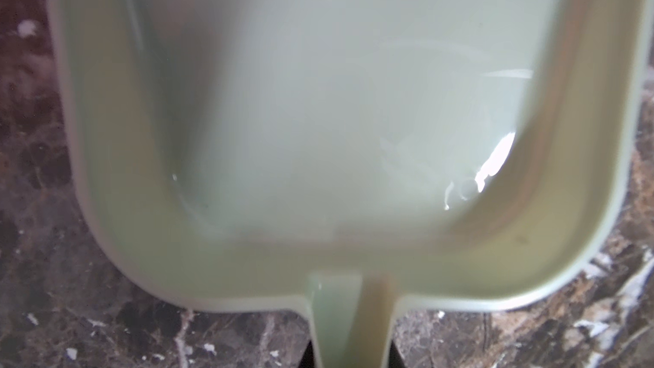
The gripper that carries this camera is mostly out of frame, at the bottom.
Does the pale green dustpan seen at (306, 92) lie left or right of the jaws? left
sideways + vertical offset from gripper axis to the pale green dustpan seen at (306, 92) 12 mm left, then 74 mm up
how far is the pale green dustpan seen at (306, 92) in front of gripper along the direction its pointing approximately 24 mm
